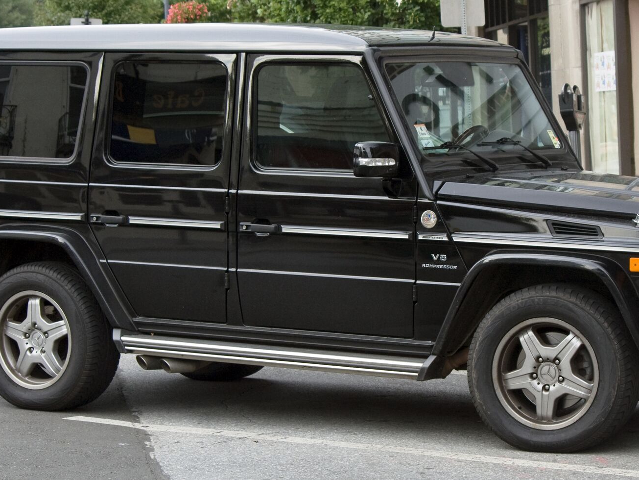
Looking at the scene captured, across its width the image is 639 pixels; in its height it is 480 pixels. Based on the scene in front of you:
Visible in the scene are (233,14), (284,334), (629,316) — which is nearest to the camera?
(629,316)

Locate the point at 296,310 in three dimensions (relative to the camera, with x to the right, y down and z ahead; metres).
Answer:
(-0.11, 0.35, 6.16)

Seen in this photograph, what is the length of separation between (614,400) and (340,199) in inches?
63.1

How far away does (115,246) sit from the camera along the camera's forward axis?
6.62m

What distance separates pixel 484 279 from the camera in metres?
5.65

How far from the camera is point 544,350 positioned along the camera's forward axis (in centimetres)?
554

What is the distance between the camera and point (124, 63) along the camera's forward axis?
21.9ft

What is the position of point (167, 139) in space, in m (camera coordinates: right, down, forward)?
(-0.79, -0.52, 6.54)

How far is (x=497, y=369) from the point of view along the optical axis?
5.62 m

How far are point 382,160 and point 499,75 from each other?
1269 mm

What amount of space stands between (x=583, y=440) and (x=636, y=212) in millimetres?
1043

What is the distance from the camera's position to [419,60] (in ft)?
20.4

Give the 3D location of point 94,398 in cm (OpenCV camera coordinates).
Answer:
(-122, 86, 683)

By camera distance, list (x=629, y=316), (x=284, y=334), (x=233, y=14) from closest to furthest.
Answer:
(x=629, y=316)
(x=284, y=334)
(x=233, y=14)

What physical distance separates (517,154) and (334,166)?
99 cm

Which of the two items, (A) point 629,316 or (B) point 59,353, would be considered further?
(B) point 59,353

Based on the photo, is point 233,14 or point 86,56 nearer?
point 86,56

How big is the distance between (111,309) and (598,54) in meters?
13.2

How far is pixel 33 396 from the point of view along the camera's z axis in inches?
269

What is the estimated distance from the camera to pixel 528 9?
837 inches

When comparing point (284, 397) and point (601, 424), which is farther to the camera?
point (284, 397)

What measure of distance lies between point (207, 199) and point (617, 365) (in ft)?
7.32

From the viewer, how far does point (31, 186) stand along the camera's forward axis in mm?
6842
